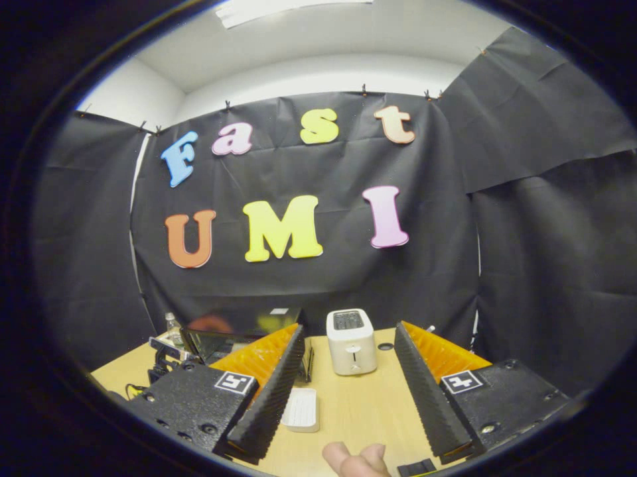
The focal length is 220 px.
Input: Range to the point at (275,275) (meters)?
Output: It's about 0.91 meters away.
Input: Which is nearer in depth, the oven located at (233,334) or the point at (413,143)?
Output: The nearer one is the oven located at (233,334).
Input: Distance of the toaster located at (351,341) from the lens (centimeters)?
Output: I'd estimate 47 centimeters.
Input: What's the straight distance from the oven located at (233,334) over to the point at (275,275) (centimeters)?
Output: Estimated: 47 centimeters.
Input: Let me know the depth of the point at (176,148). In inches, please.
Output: It's 36 inches away.
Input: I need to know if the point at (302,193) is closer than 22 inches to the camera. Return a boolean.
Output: false
